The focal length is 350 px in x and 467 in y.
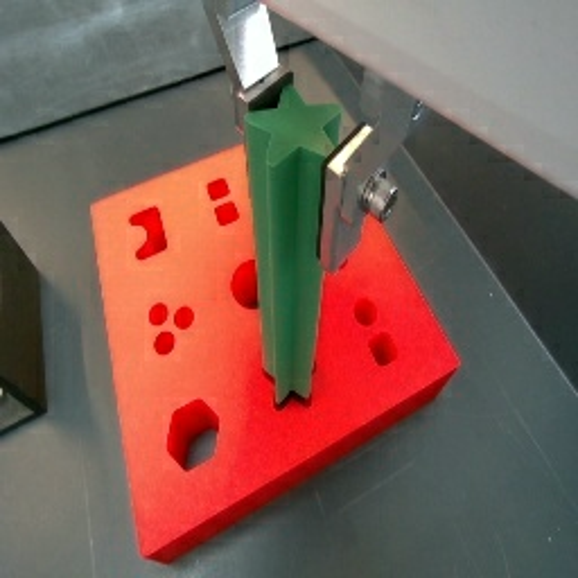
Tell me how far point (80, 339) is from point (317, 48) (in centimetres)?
42.3

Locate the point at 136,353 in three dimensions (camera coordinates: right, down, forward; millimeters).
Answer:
(-106, 35, 255)

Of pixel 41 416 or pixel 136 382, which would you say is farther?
pixel 41 416

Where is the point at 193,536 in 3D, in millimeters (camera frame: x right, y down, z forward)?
(-57, 118, 222)

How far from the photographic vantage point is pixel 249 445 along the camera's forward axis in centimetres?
22.8

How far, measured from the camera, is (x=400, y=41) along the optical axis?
0.068m

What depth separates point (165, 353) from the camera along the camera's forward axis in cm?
26.7

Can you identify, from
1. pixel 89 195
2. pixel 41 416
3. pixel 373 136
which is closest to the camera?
pixel 373 136

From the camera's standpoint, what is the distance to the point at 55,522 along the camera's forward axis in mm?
254

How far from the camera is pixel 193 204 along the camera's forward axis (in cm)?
31.5

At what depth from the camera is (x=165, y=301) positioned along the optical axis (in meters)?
0.273

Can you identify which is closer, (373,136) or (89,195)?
(373,136)

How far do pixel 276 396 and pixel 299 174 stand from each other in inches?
5.15

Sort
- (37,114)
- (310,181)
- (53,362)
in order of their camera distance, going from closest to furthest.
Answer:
(310,181) → (53,362) → (37,114)

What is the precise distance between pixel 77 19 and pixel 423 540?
55.5cm

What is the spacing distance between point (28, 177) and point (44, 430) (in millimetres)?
241

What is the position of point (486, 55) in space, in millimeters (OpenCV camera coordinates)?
(36, -31, 61)

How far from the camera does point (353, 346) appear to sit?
10.13 inches

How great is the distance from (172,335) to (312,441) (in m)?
0.117

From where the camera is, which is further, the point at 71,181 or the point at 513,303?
the point at 71,181

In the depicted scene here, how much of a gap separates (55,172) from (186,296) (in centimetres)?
25.4

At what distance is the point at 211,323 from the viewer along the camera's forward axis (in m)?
0.265

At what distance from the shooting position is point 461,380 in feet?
0.977
